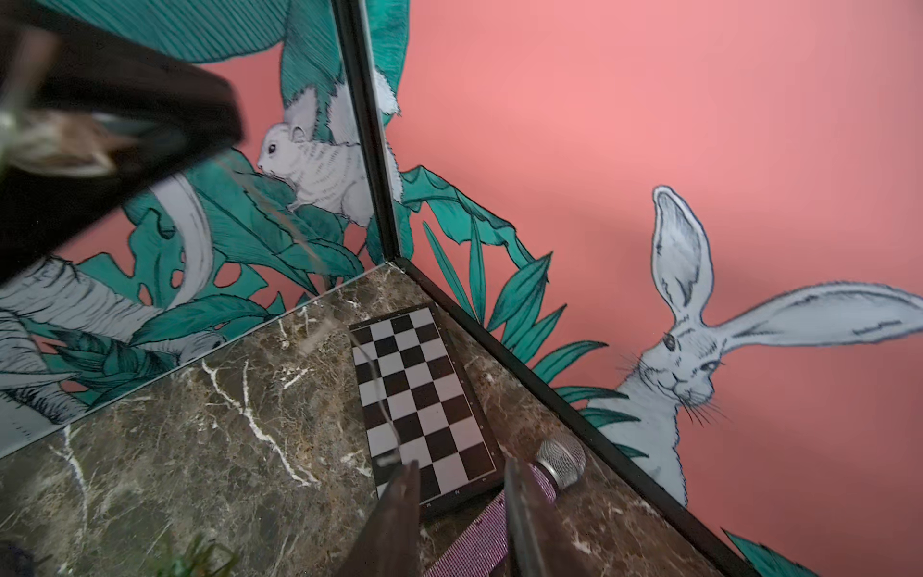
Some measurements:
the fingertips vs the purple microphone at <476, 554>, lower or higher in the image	Higher.
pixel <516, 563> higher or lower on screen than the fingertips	Lower.
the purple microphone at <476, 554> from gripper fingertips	278 mm.
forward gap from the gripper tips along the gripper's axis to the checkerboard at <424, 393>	265 mm.
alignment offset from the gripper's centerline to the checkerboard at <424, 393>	Left 46 mm and down 209 mm.
